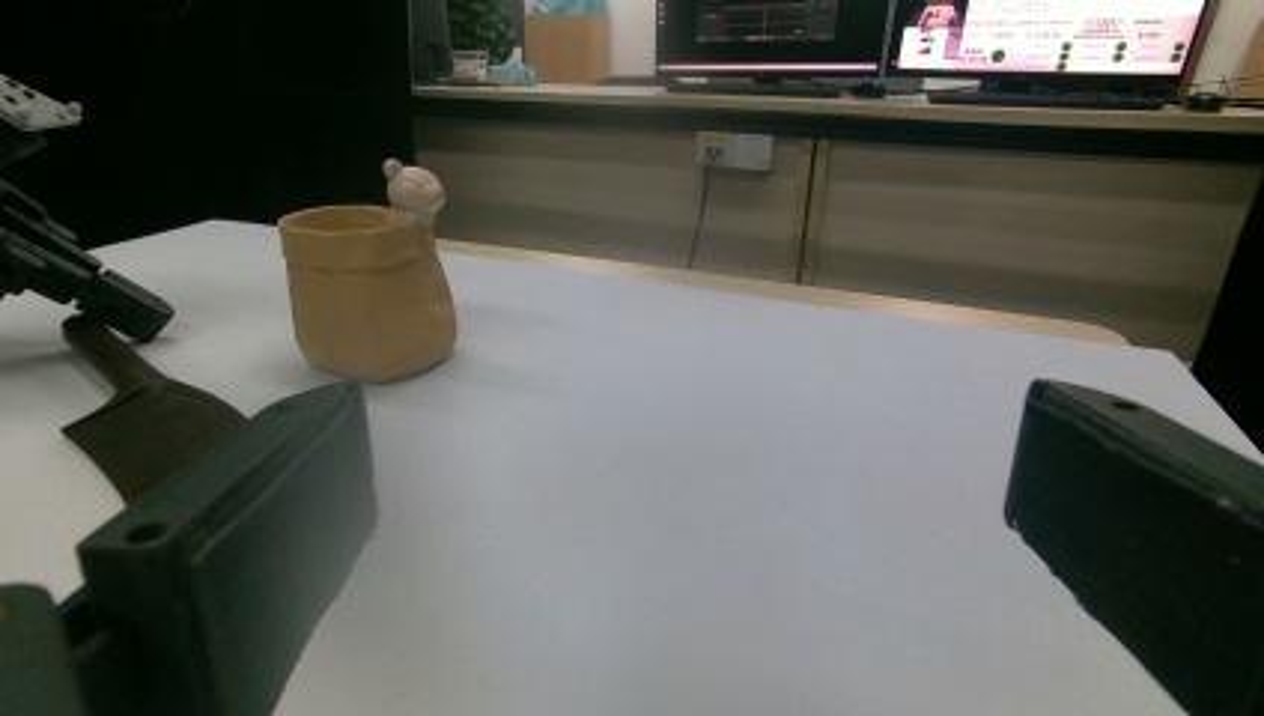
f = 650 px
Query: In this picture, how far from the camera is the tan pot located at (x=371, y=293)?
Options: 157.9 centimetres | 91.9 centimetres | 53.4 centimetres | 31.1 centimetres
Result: 31.1 centimetres
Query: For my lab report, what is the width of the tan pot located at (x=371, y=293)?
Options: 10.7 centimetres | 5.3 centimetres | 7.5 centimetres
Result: 7.5 centimetres
